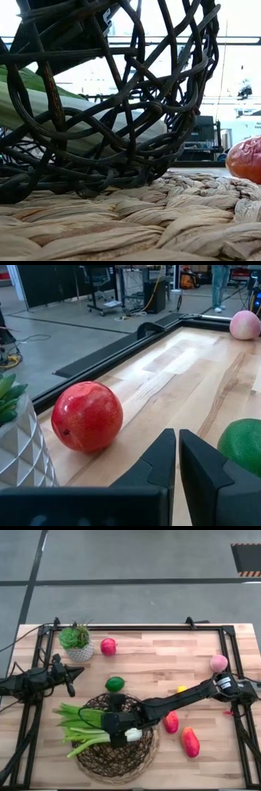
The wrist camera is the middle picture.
**Is the red apple located at (87, 416) within a radius of 79 millimetres around the gripper fingertips?
A: Yes
B: No**
B: No

